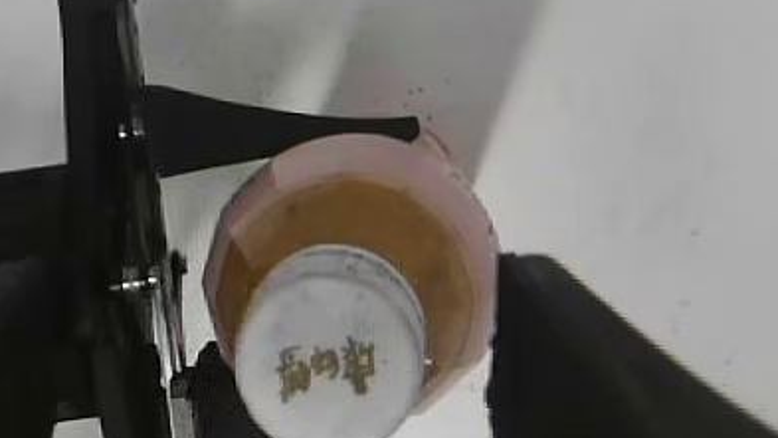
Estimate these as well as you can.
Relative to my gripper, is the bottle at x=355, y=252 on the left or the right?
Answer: right
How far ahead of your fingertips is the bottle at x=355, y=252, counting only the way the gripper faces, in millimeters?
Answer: 40 millimeters
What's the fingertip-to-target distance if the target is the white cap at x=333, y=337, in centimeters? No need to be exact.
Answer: 3 centimeters
